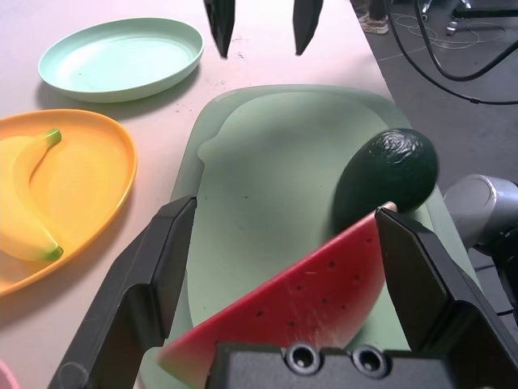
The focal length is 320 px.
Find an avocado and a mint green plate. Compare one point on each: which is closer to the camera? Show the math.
Avocado: at (394, 168), depth ~ 19.8 cm
Mint green plate: at (125, 60), depth ~ 39.9 cm
Compare the depths: 19.8 < 39.9
Answer: avocado
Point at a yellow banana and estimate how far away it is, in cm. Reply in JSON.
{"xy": [26, 239], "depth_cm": 20.5}
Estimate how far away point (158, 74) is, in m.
0.377
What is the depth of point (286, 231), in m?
0.240
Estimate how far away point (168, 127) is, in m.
0.319
